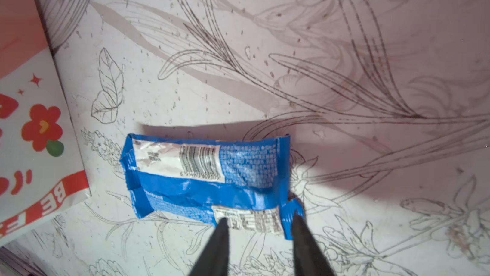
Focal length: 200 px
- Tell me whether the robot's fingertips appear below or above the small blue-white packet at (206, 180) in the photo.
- The robot's fingertips appear below the small blue-white packet at (206, 180) in the photo.
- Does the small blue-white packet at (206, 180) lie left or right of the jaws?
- Hmm, left.
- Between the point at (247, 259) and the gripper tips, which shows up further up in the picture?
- In the picture, the gripper tips appear further up.
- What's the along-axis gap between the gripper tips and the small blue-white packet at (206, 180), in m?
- About 0.029 m along the axis.
